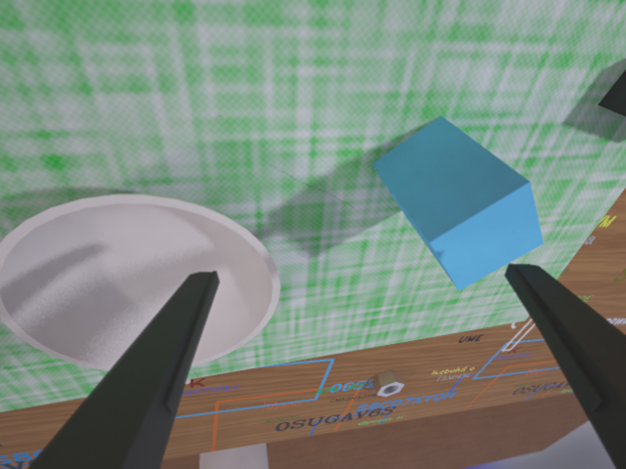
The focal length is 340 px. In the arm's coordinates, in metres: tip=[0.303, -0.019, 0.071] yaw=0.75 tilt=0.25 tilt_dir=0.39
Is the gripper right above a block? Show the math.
Block: at (462, 201)
Where the gripper would land: (315, 174)
Offset right in the image ~ 0.036 m
Offset up in the image ~ 0.008 m, after correcting for the viewing angle (in raw pixels, the point is below the landing spot)
Image right, in the arm's axes = (cos(yaw), sin(yaw)) = (cos(0.75), sin(0.75)) = (0.732, 0.682)
Image up, in the arm's axes = (-sin(yaw), cos(yaw)) = (-0.682, 0.732)
Move = offset right * image right + offset up * image up = 0.036 * (0.732, 0.682) + 0.008 * (-0.682, 0.732) = (0.021, 0.030) m
New position = tip + move = (0.303, -0.019) + (0.021, 0.030) = (0.324, 0.011) m
Distance to move = sqrt(0.021**2 + 0.030**2) = 0.037 m
Lined up (within 0.02 m)? 0.037 >= 0.02, so no
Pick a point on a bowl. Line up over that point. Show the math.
Bowl: at (128, 276)
Where the gripper would land: (315, 174)
Offset right in the image ~ -0.080 m
Offset up in the image ~ -0.030 m
Image right, in the arm's axes = (cos(yaw), sin(yaw)) = (cos(0.75), sin(0.75)) = (0.732, 0.682)
Image up, in the arm's axes = (-sin(yaw), cos(yaw)) = (-0.682, 0.732)
Move = offset right * image right + offset up * image up = -0.080 * (0.732, 0.682) + (-0.030) * (-0.682, 0.732) = (-0.038, -0.077) m
New position = tip + move = (0.303, -0.019) + (-0.038, -0.077) = (0.265, -0.096) m
Distance to move = sqrt((-0.038)**2 + (-0.077)**2) = 0.086 m
Lined up to begin with (within 0.02 m)? 0.086 >= 0.02, so no
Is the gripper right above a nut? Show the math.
Nut: at (387, 380)
Where the gripper would land: (315, 174)
Offset right in the image ~ 0.044 m
Offset up in the image ~ -0.179 m
Image right, in the arm's axes = (cos(yaw), sin(yaw)) = (cos(0.75), sin(0.75)) = (0.732, 0.682)
Image up, in the arm's axes = (-sin(yaw), cos(yaw)) = (-0.682, 0.732)
Move = offset right * image right + offset up * image up = 0.044 * (0.732, 0.682) + (-0.179) * (-0.682, 0.732) = (0.154, -0.101) m
New position = tip + move = (0.303, -0.019) + (0.154, -0.101) = (0.457, -0.120) m
Distance to move = sqrt(0.154**2 + (-0.101)**2) = 0.184 m
Lined up (within 0.02 m)? 0.184 >= 0.02, so no
